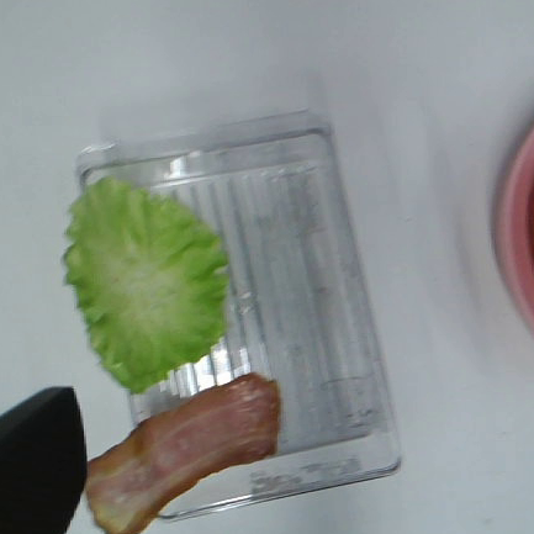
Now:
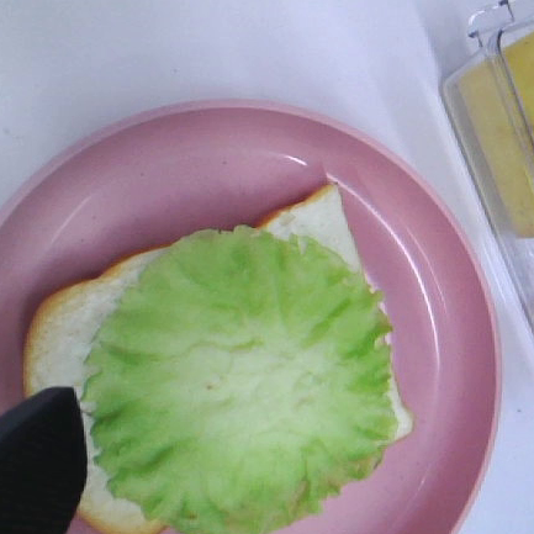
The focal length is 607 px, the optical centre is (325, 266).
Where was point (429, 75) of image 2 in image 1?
out of view
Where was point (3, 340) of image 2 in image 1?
[531, 176]
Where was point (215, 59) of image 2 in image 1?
out of view
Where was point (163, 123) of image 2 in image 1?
out of view
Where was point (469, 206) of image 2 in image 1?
out of view
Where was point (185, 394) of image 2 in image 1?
out of view
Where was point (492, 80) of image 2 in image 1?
out of view
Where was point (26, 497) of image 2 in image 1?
on the gripper
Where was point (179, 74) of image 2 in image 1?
out of view
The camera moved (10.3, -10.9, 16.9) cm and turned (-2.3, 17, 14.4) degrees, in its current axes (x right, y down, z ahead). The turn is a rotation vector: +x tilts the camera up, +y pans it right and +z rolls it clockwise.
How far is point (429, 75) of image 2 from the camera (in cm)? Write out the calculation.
Match in image 1: out of view, so can't triangulate
Depth by eye ≈ 28.7 cm
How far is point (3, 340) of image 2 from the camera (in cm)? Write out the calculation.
Match in image 1: (531, 176)
Lens distortion: small
Without the rotation = (531, 176) rotated by (2.3, -17, -14.4) degrees = (316, 131)
Shift in x = 316 − 3 = 313 px
Pixels from centre = 316 − 325 = -9 px
Depth = (focal length × move right − pixels from centre × move ahead) / shift = (607 × 10.3 − (-9) × 16.9) / 313 = (6252.1 − (-152.1)) / 313 = 6404.2 / 313 = 20.5 cm
